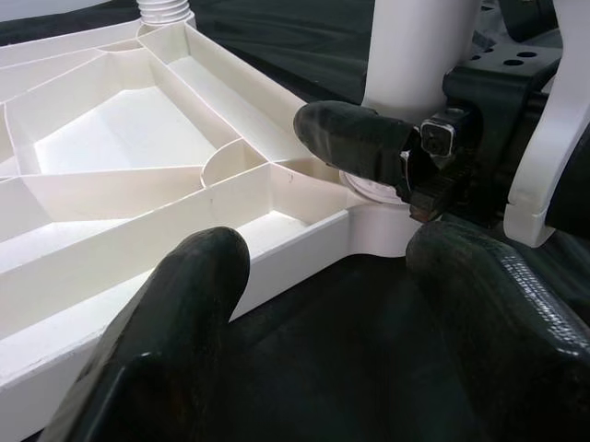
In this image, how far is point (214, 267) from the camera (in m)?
0.080

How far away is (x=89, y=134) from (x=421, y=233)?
0.262 meters

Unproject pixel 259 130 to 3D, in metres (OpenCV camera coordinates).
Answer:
(-0.024, -0.066, 0.268)

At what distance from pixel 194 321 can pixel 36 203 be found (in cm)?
17.8

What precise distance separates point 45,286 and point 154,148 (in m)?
0.124

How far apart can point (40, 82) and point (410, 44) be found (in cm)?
27.2

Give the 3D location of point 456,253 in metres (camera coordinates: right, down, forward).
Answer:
(0.033, 0.006, 0.077)

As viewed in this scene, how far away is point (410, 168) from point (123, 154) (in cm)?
20.1

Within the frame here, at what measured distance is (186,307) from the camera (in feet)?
0.213

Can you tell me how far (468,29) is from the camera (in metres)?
0.126

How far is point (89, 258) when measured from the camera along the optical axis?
0.160 meters

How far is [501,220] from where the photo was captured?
0.126 metres

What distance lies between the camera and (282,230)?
197mm

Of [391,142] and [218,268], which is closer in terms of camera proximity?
[218,268]

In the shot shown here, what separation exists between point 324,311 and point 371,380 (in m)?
0.036

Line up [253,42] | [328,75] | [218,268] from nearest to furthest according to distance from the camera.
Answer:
[218,268]
[328,75]
[253,42]

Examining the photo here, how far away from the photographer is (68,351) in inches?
4.45

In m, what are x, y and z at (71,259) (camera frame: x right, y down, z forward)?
(-0.092, 0.015, 0.155)

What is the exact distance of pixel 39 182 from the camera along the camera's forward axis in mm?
187

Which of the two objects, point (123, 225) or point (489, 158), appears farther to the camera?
point (123, 225)

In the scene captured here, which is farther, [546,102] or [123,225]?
[123,225]

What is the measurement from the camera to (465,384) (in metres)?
0.074

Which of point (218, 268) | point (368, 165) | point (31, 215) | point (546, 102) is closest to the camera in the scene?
point (218, 268)
